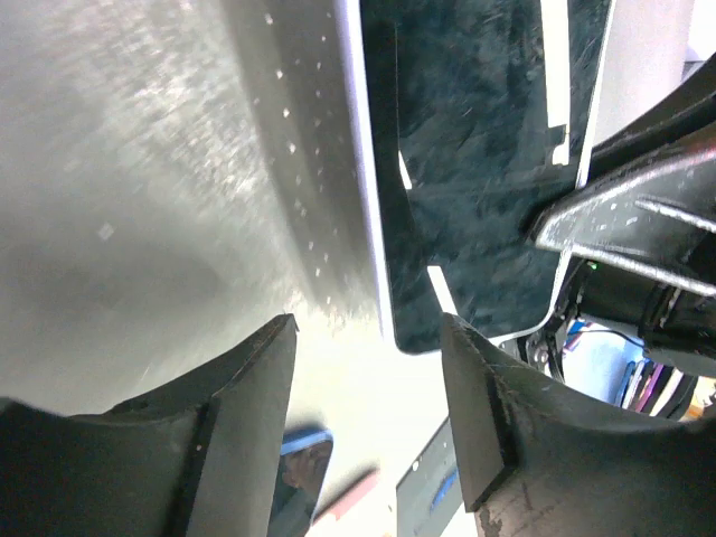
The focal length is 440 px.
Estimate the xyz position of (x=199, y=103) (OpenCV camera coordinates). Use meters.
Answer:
(-0.047, -0.047, 0.124)

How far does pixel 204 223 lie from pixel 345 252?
2.53 inches

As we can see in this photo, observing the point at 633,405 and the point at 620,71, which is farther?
the point at 633,405

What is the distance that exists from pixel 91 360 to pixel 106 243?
0.117 ft

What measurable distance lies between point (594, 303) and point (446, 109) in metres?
0.310

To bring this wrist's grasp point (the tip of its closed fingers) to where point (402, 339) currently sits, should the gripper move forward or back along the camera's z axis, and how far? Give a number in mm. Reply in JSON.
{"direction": "forward", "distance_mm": 26}

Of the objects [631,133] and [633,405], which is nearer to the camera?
[631,133]

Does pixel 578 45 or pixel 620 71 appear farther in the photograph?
pixel 620 71

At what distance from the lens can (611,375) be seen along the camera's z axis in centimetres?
68.3

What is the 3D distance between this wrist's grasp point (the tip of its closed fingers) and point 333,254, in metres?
0.042

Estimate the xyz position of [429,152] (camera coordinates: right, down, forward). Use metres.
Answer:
(0.020, -0.036, 0.133)

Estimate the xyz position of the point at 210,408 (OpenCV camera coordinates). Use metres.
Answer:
(-0.026, 0.024, 0.073)

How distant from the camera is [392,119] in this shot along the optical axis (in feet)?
0.412

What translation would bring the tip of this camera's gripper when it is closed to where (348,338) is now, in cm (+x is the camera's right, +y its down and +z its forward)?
(-0.8, 1.3, 5.6)

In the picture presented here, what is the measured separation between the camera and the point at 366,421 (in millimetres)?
240

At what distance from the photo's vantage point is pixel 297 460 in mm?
196

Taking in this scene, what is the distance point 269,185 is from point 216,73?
0.124ft

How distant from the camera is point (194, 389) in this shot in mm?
84

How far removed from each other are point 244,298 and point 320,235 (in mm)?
38

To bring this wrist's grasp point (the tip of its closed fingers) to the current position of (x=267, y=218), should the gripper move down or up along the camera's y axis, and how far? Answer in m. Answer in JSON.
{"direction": "up", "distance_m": 0.037}

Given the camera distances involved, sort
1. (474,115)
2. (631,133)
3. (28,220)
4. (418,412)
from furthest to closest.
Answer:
(418,412) > (631,133) > (474,115) > (28,220)

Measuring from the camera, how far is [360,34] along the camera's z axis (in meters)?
0.111

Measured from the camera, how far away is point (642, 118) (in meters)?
0.161

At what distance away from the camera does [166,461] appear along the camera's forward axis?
0.057 m

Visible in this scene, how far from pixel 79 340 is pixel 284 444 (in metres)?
0.098

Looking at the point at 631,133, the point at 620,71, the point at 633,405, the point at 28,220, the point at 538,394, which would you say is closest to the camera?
the point at 538,394

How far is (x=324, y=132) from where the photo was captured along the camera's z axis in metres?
0.157
